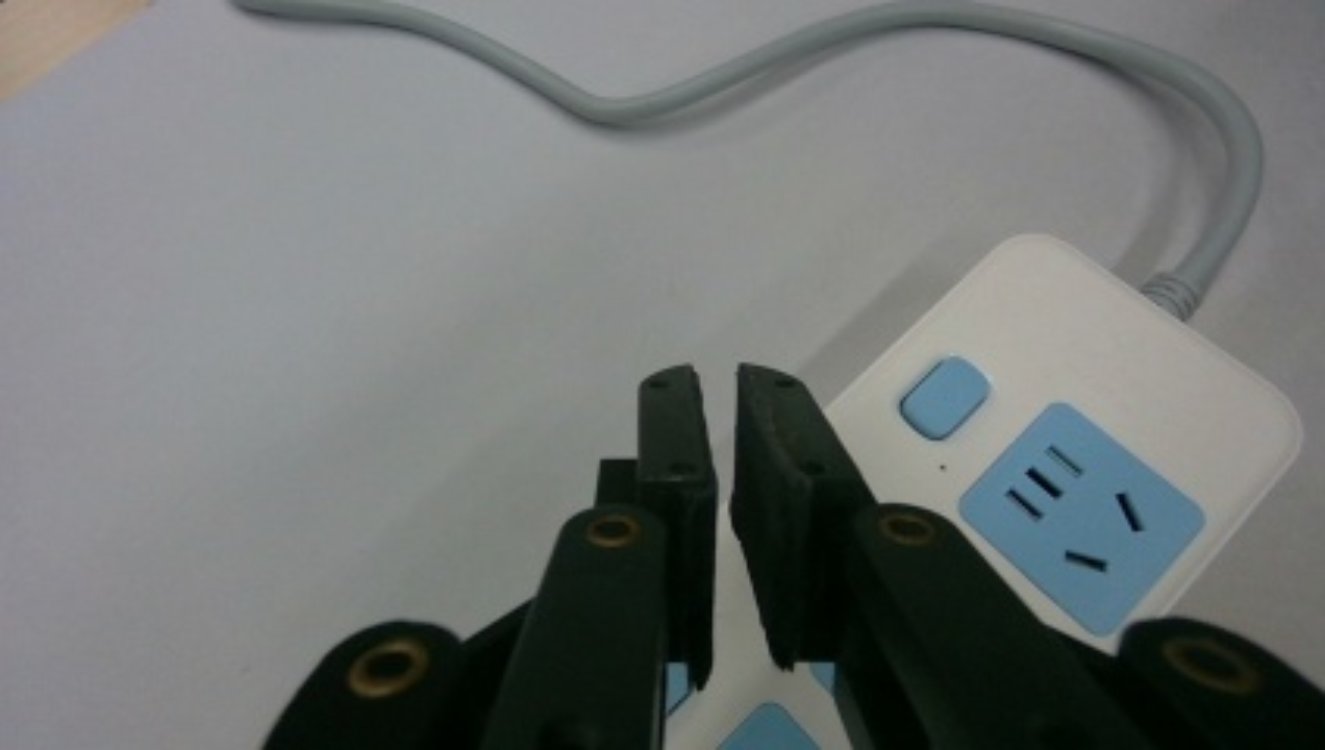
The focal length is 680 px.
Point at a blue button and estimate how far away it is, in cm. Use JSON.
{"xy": [945, 395], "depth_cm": 14.2}
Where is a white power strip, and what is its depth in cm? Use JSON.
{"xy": [1079, 470], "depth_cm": 13.5}
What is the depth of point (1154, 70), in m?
0.199
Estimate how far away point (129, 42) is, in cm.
25.2
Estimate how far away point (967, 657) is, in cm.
5.4
